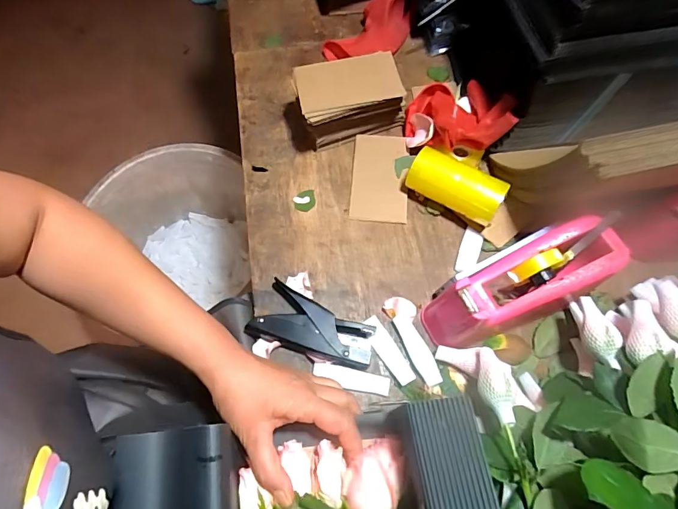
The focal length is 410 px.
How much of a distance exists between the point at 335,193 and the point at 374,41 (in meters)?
0.266

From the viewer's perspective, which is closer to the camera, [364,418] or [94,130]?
[364,418]

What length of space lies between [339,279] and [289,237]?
0.089m

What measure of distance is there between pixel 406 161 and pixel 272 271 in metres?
0.245

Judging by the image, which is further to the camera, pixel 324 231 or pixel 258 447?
pixel 324 231

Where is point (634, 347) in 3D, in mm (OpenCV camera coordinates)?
(280, 88, 415)

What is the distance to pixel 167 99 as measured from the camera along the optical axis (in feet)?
6.546

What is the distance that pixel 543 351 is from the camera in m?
0.503

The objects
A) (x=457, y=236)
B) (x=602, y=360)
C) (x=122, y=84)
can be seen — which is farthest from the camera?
(x=122, y=84)

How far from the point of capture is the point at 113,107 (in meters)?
2.185

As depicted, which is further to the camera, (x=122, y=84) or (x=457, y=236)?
(x=122, y=84)

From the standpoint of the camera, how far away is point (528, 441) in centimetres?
42.3

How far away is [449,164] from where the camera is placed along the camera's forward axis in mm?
541

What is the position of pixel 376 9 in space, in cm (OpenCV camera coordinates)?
(5.9, -39.2, 66.7)

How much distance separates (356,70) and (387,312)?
33.1 cm

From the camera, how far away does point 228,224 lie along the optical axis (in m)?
1.356

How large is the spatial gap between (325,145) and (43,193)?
37.2 cm

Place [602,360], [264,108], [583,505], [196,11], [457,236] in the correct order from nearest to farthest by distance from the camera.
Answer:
[583,505] < [602,360] < [457,236] < [264,108] < [196,11]

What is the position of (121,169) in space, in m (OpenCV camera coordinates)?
(-0.623, -0.243, 1.140)

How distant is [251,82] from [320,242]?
12.26 inches

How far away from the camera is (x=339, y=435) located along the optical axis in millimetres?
351

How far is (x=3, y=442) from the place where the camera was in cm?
19.0

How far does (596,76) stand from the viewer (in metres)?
0.482
